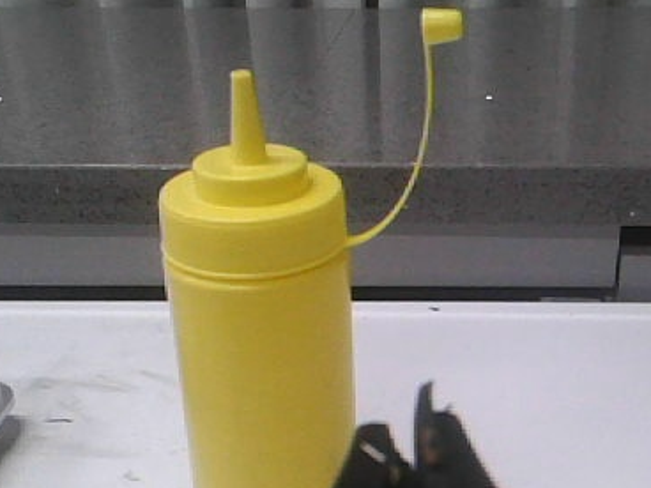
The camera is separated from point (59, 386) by 49.0 cm.
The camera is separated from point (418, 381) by 47.7 cm.
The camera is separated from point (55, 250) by 57.8 cm.
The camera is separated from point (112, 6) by 112.9 cm.
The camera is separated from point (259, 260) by 27.1 cm.
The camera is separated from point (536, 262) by 54.7 cm.
